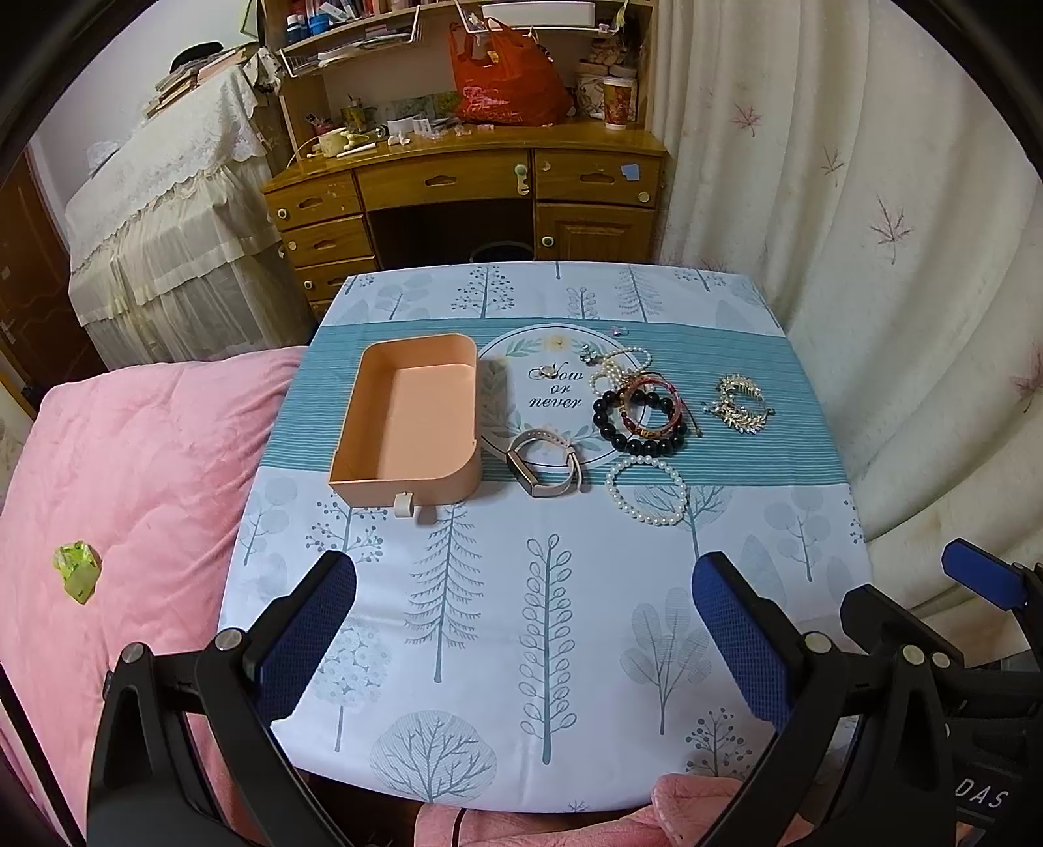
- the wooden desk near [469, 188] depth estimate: 92.3 cm
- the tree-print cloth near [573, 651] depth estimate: 28.1 cm
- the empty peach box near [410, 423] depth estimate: 40.7 cm
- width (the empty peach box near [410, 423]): 13.4 cm
